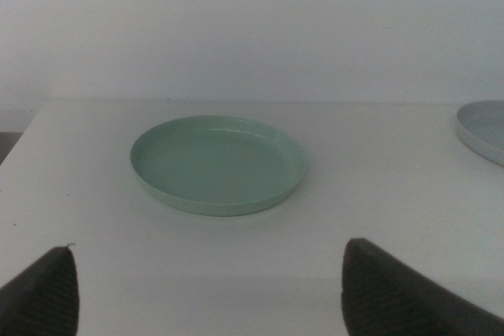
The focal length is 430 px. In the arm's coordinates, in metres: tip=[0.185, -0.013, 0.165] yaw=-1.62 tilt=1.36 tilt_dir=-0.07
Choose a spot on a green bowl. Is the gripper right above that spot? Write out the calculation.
Green bowl: at (217, 165)
Where the gripper would land: below the picture
Gap right in the picture ≈ 0.032 m
Gap up in the picture ≈ 0.316 m
Picture right, in the arm's axes = (cos(yaw), sin(yaw)) = (cos(-1.62), sin(-1.62)) = (-0.049, -0.999)
Picture up, in the arm's axes = (-sin(yaw), cos(yaw)) = (0.999, -0.049)
Move = gap right * picture right + gap up * picture up = 0.032 * (-0.049, -0.999) + 0.316 * (0.999, -0.049) = (0.314, -0.047) m
New position = tip + move = (0.185, -0.013) + (0.314, -0.047) = (0.499, -0.060) m
Length of the move = sqrt(0.314^2 + (-0.047)^2) = 0.317 m
Lined up (within 0.02 m)? 0.317 >= 0.02, so no
